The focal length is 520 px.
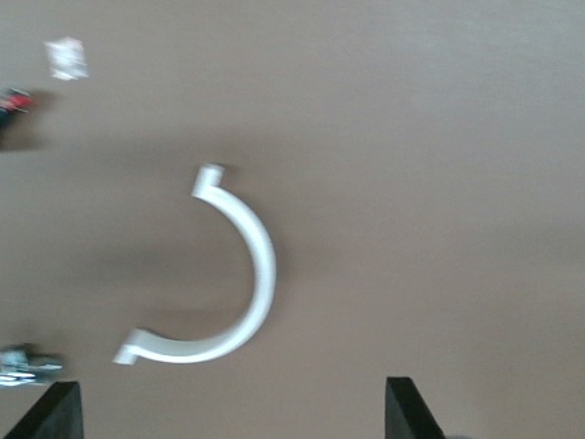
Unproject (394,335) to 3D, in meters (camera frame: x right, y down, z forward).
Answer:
(0.088, 0.101, 0.459)

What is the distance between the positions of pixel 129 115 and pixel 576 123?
1.172 feet

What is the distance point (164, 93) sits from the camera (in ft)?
1.342

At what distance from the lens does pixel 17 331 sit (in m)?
0.466

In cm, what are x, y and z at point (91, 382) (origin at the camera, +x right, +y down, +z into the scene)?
(-18.8, 15.2, 47.8)

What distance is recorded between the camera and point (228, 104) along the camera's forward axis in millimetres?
411

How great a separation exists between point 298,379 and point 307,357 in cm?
2.4

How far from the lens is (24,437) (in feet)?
0.386

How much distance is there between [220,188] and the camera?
1.404ft

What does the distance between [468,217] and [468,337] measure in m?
0.107

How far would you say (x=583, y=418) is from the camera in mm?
476

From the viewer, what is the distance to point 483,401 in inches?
18.64

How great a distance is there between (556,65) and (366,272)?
0.220 metres

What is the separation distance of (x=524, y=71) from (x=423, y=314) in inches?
8.45

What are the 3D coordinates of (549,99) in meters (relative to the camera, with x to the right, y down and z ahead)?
(0.201, -0.094, 0.406)

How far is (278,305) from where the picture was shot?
0.454 metres

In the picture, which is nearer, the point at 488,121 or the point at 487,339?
the point at 488,121

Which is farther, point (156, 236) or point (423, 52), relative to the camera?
point (156, 236)

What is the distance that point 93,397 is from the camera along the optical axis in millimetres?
481

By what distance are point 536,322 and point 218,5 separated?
1.225 feet
